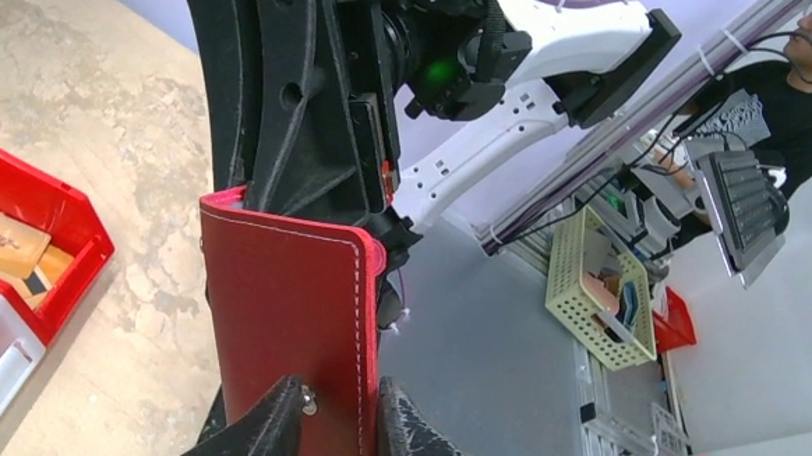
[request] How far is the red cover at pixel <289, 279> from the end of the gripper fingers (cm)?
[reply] 3.3
